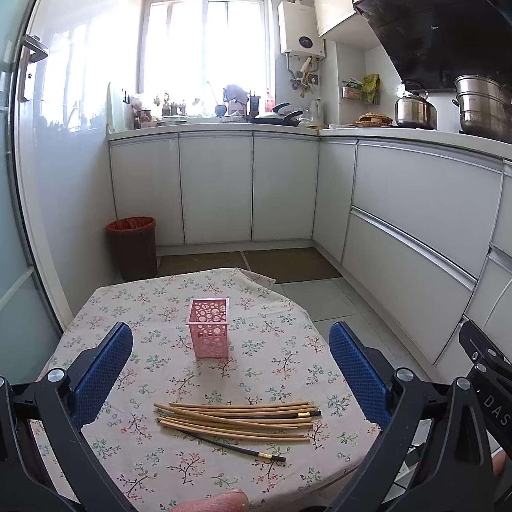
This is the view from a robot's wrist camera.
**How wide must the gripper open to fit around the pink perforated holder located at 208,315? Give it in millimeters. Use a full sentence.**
The width of the pink perforated holder located at 208,315 is 69 mm.

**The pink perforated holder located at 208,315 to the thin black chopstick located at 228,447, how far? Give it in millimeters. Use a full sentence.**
Measured point to point, the pink perforated holder located at 208,315 and the thin black chopstick located at 228,447 are 267 mm apart.

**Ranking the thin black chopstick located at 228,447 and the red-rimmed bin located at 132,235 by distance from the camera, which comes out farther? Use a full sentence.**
Comparing the thin black chopstick located at 228,447 with the red-rimmed bin located at 132,235, the object at greater depth is the red-rimmed bin.

